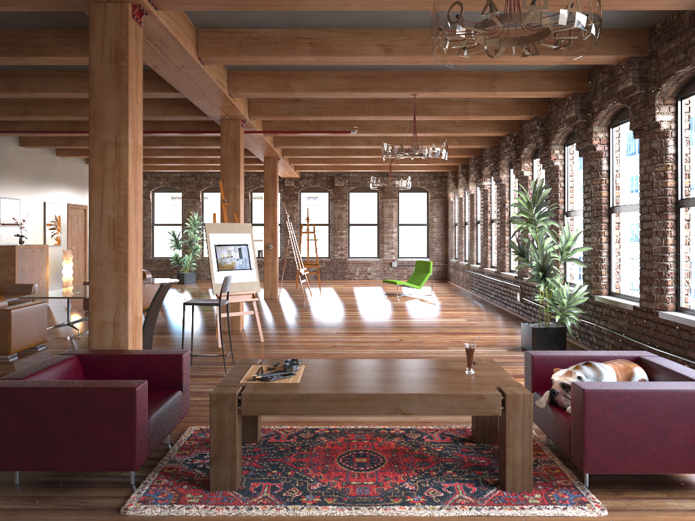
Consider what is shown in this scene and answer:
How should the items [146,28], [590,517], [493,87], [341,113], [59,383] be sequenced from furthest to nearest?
[341,113] → [493,87] → [146,28] → [59,383] → [590,517]

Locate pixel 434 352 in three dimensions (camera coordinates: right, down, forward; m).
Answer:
(1.04, 1.43, 7.19)

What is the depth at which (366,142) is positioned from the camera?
11.6m

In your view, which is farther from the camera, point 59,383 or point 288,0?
point 288,0

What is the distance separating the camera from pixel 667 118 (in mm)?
5645

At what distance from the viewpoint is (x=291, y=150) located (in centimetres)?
1312

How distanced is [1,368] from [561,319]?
20.7 ft

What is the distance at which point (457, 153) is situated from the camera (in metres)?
13.1

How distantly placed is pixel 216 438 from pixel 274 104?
623 cm

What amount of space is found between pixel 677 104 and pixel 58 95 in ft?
22.6

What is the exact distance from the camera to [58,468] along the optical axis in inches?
126

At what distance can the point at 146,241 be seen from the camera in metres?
18.0

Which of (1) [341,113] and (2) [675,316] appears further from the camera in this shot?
(1) [341,113]

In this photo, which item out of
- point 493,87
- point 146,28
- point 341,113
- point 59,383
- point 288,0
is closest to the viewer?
point 59,383

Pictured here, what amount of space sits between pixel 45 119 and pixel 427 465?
7.87 meters

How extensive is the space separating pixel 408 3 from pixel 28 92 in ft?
16.9

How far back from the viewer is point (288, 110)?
28.6 feet

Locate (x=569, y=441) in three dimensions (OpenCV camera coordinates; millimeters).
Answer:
(1236, 1168, 3354)

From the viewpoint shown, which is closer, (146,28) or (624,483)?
(624,483)

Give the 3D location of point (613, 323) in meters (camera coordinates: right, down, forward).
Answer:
(2.93, 1.00, 6.62)

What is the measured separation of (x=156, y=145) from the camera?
11661 mm

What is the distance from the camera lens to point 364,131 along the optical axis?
10.2 meters

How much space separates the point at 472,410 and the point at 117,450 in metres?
1.91
